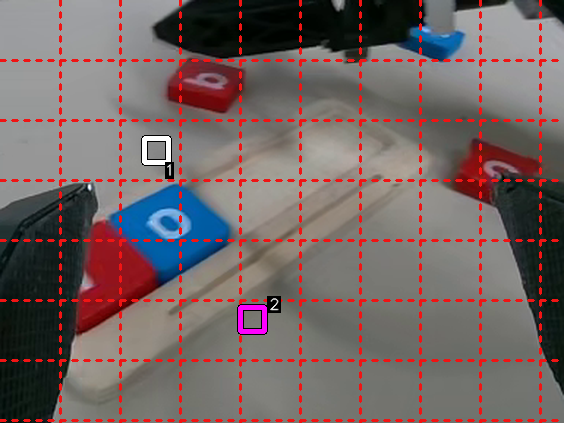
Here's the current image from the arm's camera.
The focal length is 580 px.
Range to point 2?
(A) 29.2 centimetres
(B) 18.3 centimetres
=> (B) 18.3 centimetres
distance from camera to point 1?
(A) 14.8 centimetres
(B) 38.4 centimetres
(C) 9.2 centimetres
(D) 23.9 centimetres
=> (D) 23.9 centimetres
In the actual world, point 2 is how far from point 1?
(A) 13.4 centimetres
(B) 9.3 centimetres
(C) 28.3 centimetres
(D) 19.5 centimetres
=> (B) 9.3 centimetres
